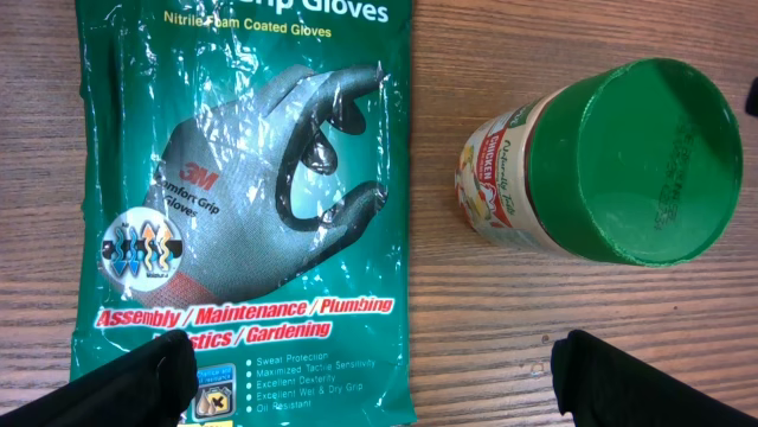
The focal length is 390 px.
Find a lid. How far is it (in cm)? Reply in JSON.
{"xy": [635, 155], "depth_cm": 11.8}
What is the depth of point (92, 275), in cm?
14.3
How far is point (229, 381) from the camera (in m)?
0.151
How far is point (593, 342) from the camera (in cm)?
8.5
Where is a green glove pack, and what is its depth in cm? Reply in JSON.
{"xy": [245, 93], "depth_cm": 15.3}
